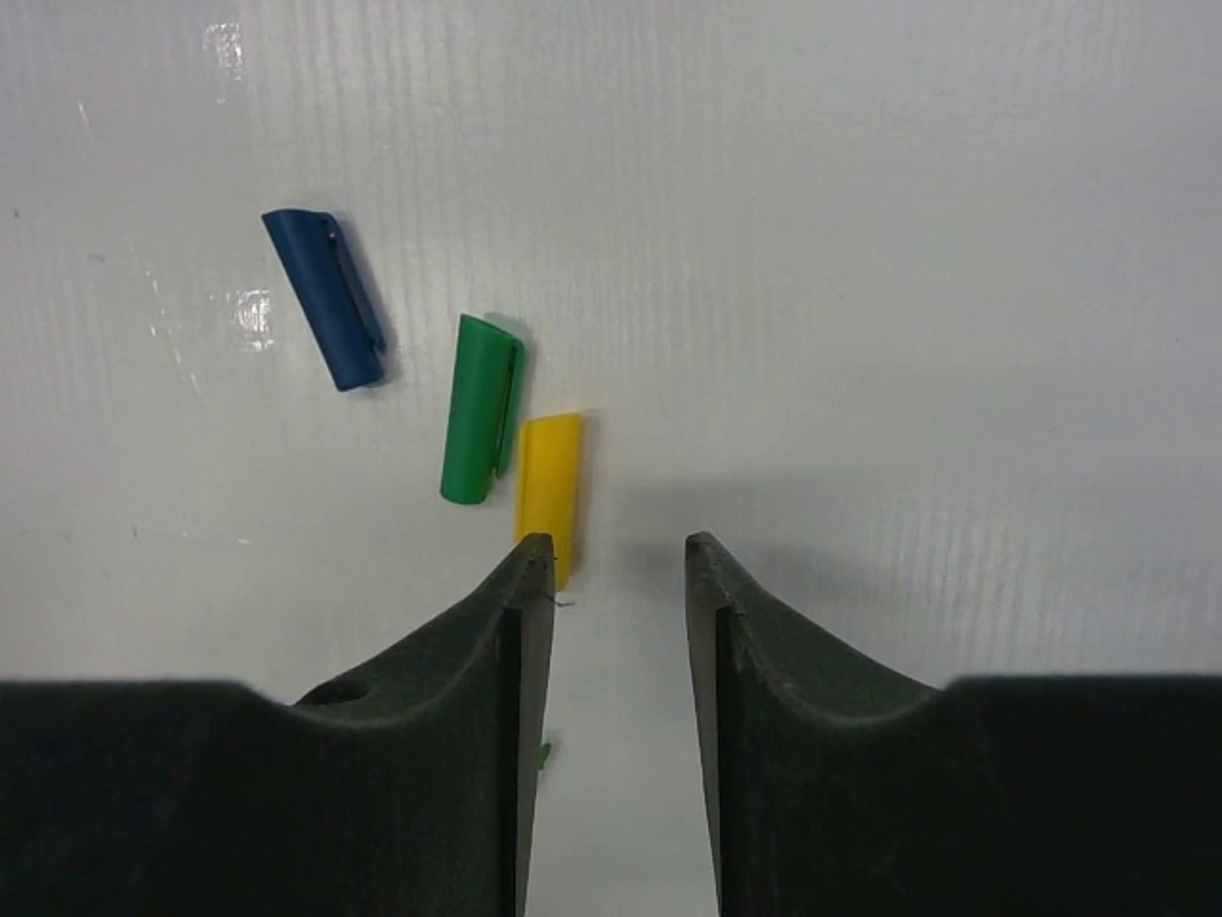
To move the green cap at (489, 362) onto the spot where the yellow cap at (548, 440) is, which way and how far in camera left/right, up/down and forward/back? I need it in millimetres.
right 13 mm / down 17 mm / forward 2 mm
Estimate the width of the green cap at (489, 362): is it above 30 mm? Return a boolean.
false
